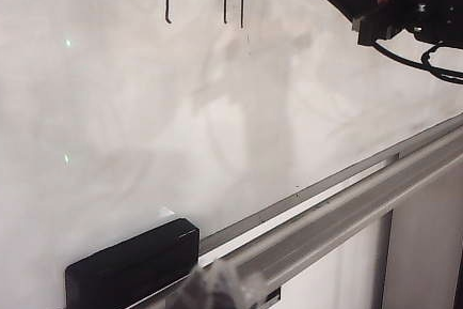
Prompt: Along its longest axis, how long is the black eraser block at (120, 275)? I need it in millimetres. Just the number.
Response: 129

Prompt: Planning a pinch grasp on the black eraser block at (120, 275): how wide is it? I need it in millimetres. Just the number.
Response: 53

